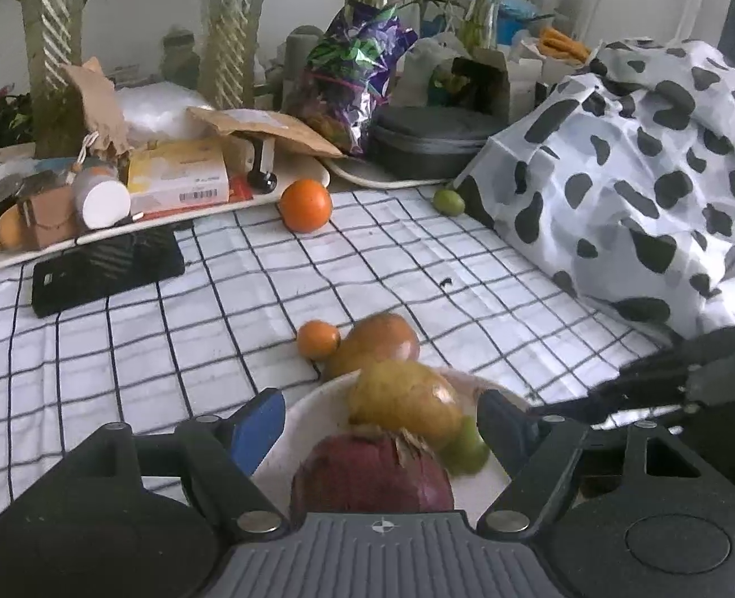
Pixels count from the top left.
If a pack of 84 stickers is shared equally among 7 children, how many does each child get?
Each child gets 12 stickers.

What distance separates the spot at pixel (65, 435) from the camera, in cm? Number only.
20.8

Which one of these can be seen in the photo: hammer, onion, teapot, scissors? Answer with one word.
Onion

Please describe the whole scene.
A gripper reaches over a pale dish holding a red onion and some fruit, on a table with a checked cloth. More fruit and a black phone-like object lie nearby, with a cluttered mix of packages and containers at the back. A white sheet with black cow-like spots is bunched up on the right.

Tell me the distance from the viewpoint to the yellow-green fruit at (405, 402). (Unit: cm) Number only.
20.9

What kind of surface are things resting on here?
They are on a table covered with a white cloth that has a grid of dark lines.

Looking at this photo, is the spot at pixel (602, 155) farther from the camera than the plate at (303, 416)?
Yes.

